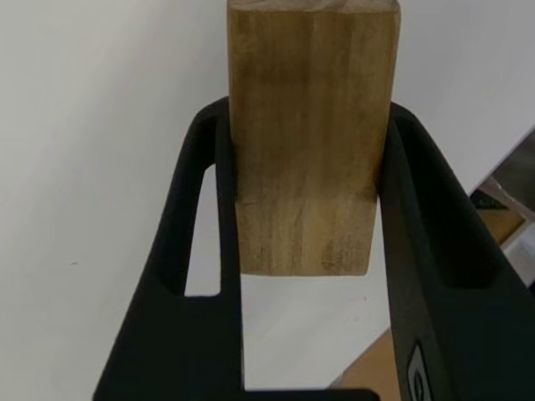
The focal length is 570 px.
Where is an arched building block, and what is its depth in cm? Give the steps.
Position in the image: (311, 117)
Edge pixels: (230, 119), (388, 119)
Span in the image = 388 - 230 = 158 px
Real span ~ 2.8 cm
Distance = focal length * real span / span in the image = 570 * 2.8 / 158 = 10.1 cm
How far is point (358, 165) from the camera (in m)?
0.107
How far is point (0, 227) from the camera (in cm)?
27.1
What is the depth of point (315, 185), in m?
0.109
